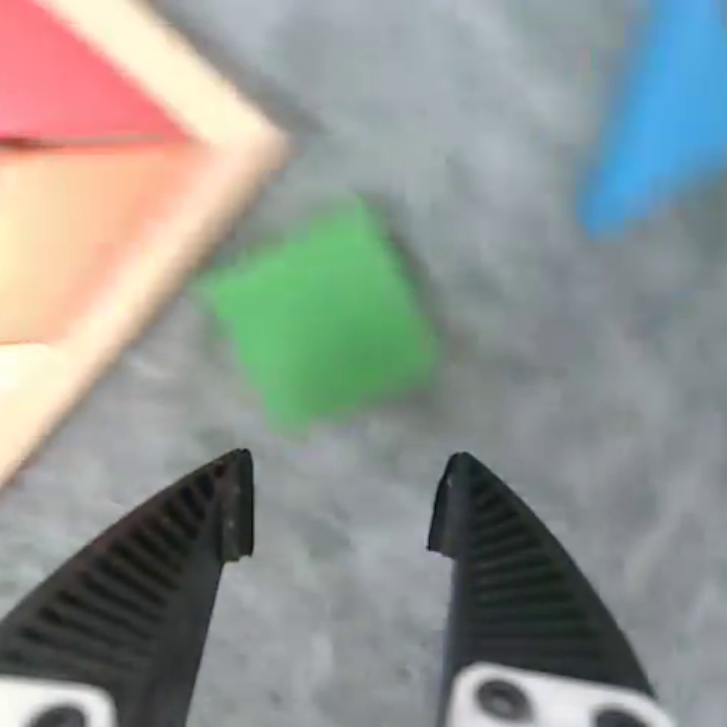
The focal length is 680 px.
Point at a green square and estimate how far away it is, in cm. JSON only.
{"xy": [323, 311], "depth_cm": 13.2}
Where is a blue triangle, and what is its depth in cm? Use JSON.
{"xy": [679, 114], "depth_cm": 12.2}
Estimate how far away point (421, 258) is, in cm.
13.9
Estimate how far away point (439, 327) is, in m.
0.144
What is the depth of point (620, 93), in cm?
12.9
